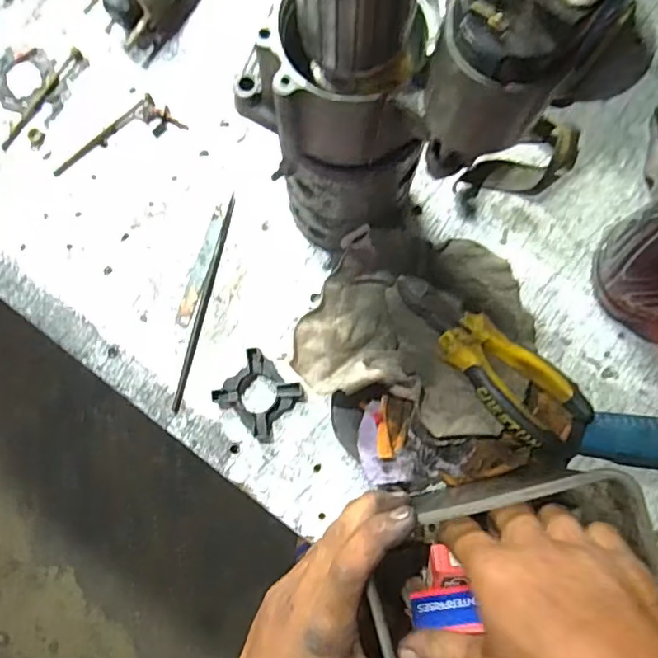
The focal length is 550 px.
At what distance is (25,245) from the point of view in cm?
45.1

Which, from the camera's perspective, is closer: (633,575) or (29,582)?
(633,575)

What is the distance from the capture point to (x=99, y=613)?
49.10 inches

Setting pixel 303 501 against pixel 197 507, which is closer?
pixel 303 501

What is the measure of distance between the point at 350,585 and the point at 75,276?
33.0 cm

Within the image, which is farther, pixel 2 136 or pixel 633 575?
pixel 2 136

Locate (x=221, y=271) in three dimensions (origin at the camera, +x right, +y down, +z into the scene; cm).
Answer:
(-8.7, -4.4, 44.2)

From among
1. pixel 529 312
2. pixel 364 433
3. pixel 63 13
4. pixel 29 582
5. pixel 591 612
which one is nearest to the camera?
pixel 591 612

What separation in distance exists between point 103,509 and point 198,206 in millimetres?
1120

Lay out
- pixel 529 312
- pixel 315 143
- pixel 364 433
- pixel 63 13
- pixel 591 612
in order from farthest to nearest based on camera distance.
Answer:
pixel 63 13
pixel 529 312
pixel 364 433
pixel 315 143
pixel 591 612

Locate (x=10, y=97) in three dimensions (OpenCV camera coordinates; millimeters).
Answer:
(-273, -195, 473)

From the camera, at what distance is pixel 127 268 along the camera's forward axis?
17.56 inches

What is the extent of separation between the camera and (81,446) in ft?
4.334

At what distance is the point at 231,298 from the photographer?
44.0 centimetres

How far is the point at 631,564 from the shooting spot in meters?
0.274

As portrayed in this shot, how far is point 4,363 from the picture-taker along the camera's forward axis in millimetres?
1367

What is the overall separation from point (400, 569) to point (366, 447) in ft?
0.304

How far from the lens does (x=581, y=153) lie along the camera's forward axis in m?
0.461

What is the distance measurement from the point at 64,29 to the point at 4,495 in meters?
1.202

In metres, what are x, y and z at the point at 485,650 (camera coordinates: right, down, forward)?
(0.077, 0.160, 0.263)

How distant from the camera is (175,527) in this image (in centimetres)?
129.9

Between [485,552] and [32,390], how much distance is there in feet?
4.483

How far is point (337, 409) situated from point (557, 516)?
0.154m
